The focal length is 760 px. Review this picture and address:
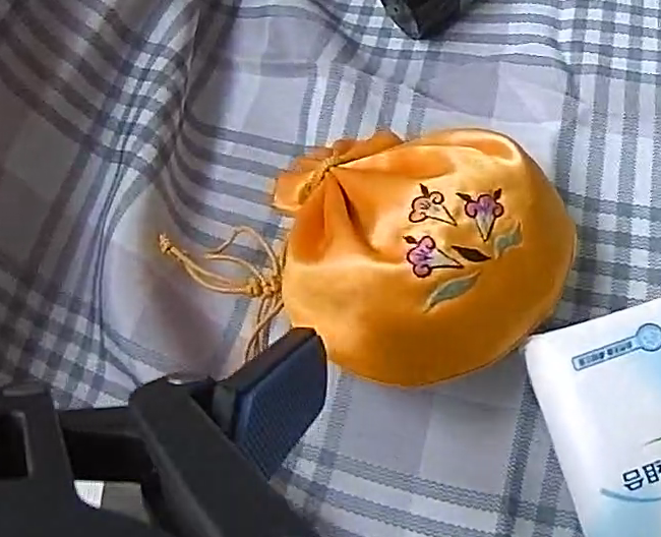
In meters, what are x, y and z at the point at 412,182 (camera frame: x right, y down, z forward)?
(0.021, -0.022, 0.192)

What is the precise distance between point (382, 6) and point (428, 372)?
0.534 ft

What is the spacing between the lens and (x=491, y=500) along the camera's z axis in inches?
7.79

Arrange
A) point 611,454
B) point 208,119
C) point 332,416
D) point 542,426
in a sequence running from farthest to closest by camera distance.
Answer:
point 208,119 > point 332,416 > point 542,426 > point 611,454

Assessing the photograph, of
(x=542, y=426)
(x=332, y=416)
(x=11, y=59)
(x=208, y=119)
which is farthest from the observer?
(x=208, y=119)

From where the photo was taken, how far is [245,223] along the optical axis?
0.262m

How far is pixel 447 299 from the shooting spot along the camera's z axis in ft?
0.591

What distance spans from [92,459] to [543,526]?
13.3 centimetres

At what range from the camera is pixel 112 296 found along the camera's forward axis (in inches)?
9.36

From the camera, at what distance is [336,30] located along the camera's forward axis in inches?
11.01

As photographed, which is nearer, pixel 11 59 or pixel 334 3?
pixel 11 59

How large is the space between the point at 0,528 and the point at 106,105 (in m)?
0.229

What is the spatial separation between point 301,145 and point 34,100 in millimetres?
101

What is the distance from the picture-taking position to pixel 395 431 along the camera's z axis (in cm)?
21.5

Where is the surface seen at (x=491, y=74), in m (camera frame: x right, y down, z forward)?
(0.056, -0.068, 0.258)

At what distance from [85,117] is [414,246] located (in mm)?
152

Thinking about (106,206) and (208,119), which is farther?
(208,119)

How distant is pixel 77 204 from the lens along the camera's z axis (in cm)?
27.1

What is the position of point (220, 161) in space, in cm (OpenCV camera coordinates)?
(-4.1, -3.8, 27.7)

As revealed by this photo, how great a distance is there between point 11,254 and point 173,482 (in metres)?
0.201

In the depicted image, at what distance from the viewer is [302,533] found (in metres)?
0.070

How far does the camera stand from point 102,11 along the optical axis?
26.3 centimetres

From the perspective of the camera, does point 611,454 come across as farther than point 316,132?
No
